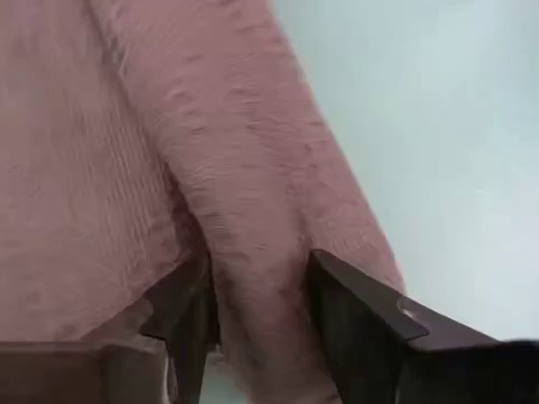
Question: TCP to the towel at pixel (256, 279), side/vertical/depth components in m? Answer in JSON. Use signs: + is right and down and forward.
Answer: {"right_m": -0.001, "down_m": 0.003, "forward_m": -0.001}

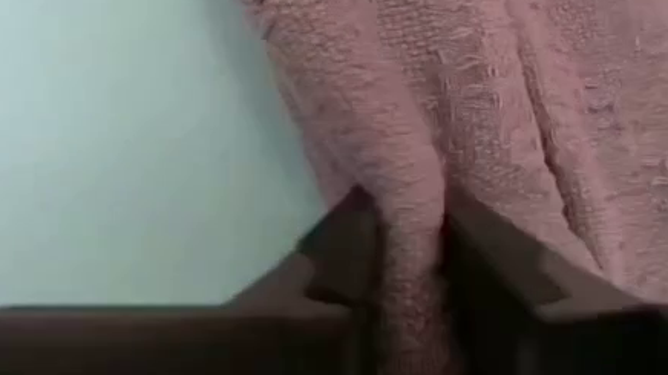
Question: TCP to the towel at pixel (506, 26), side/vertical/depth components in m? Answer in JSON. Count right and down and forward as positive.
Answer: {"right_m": 0.027, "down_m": -0.035, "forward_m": 0.027}

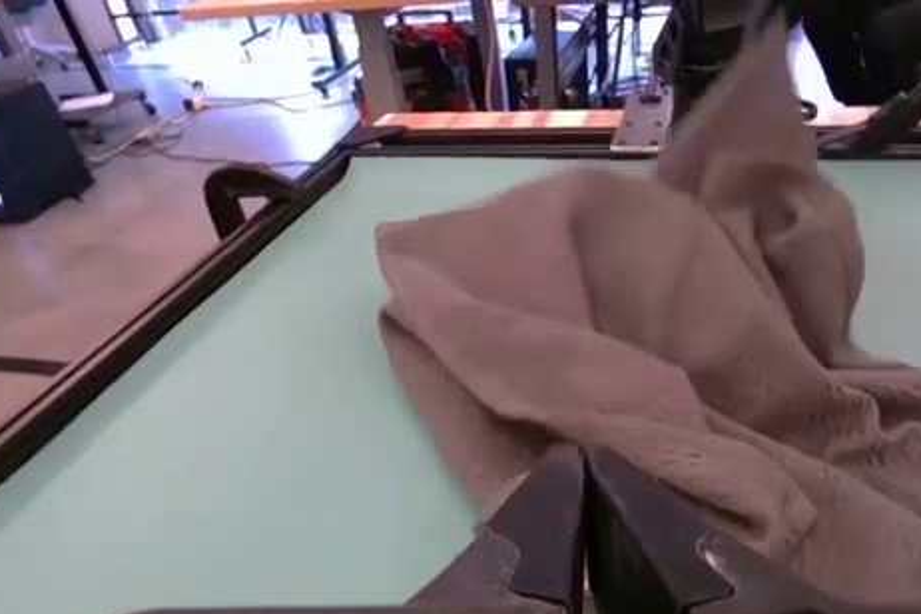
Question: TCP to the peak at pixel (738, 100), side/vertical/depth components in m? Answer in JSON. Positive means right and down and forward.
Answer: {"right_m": 0.109, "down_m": -0.072, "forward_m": 0.286}

